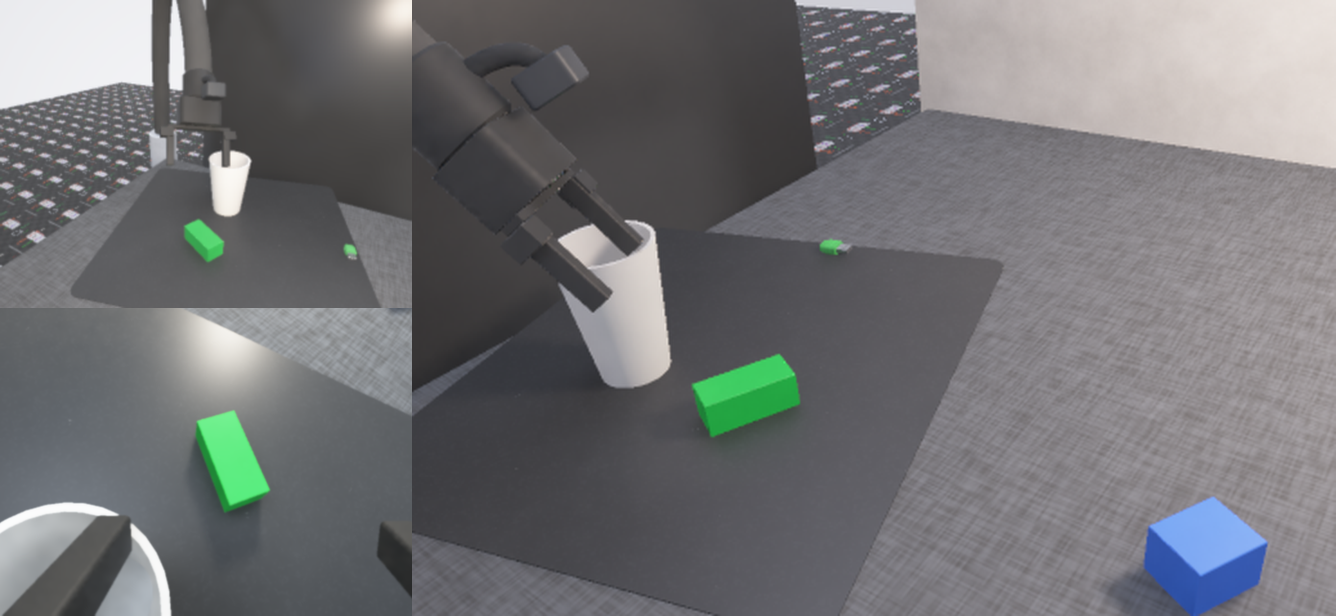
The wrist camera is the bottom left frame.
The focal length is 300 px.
Q1. How much must you move, and which ways, to put your fingers on the cup at (42, 542), in cm? Return JSON. Positive means right and up and forward.
A1. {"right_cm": -9.3, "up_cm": -1.5, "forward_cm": 1.9}

Q2. What is the remaining forward travel for the fingers to reach the block at (230, 461), in cm? Return JSON.
A2. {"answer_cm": 11.3}

Q3. Which way is the block at (230, 461) from the fingertips, left or right, and how far, in cm? Return JSON. Positive means right.
A3. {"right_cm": -0.8}

